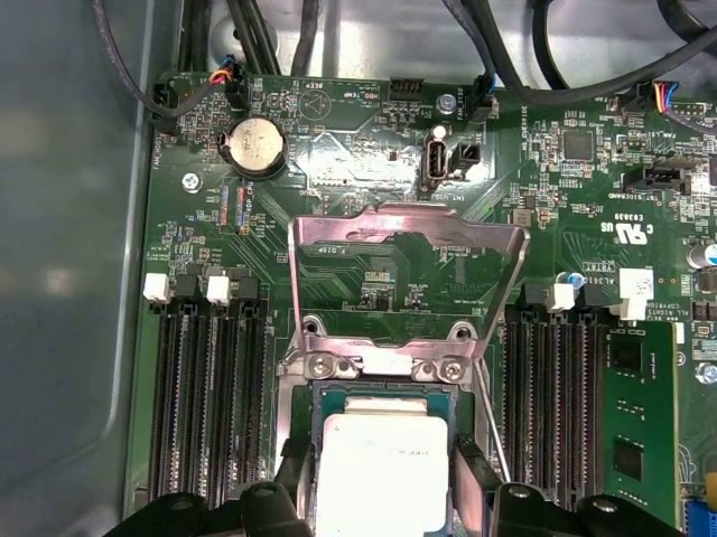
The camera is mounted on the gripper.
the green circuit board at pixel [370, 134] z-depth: 6.6 inches
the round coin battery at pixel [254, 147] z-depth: 6.3 inches
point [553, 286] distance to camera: 5.8 inches
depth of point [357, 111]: 6.7 inches
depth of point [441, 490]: 6.0 inches
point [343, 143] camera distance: 6.6 inches
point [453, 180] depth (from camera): 6.6 inches
